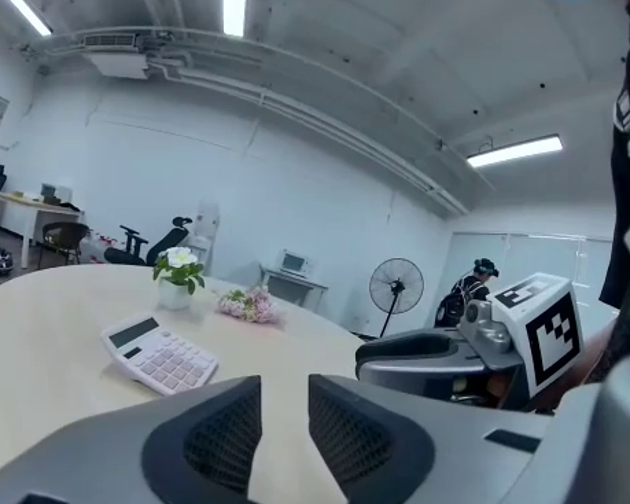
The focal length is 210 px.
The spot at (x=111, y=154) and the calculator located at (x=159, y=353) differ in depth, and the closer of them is the calculator located at (x=159, y=353).
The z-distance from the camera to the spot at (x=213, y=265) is 2.67 m.
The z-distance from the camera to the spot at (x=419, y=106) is 2.94 m.
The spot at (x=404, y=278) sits 3.11 m from the camera.
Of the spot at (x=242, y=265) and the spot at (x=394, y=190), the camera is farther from the spot at (x=394, y=190).
